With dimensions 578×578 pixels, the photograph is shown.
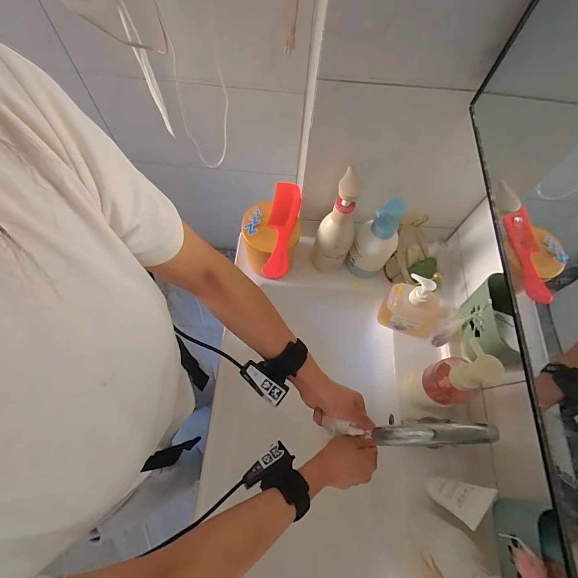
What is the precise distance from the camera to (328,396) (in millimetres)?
456

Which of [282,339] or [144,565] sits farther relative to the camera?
[282,339]

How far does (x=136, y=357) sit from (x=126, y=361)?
1.2cm

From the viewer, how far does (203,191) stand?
1203mm

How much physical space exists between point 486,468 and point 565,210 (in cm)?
105.6

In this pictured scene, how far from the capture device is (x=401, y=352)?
2.397 feet

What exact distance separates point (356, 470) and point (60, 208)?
45.6 centimetres

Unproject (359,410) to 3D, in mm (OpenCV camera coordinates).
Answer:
(101, 175, 462)

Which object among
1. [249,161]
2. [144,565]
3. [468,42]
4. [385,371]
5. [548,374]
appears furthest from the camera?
[249,161]

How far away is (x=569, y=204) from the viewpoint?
1096mm

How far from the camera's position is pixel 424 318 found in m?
0.57

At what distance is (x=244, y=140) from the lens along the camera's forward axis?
1037mm

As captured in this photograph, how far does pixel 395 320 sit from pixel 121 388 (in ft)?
1.61

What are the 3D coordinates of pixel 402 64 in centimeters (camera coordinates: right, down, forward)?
(14.1, -27.9, 40.0)

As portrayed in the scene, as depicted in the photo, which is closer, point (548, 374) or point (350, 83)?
point (350, 83)

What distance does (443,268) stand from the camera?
0.72m

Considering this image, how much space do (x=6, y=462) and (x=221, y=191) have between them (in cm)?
111.2

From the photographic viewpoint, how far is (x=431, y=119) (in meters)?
0.47

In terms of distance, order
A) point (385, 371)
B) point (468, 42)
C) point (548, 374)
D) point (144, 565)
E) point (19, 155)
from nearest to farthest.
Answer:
point (19, 155)
point (144, 565)
point (468, 42)
point (548, 374)
point (385, 371)

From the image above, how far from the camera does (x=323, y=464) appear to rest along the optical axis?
0.44m

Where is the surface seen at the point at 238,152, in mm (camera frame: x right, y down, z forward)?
(-169, -458, 1084)

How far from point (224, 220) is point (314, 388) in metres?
0.96

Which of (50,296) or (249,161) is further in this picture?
(249,161)
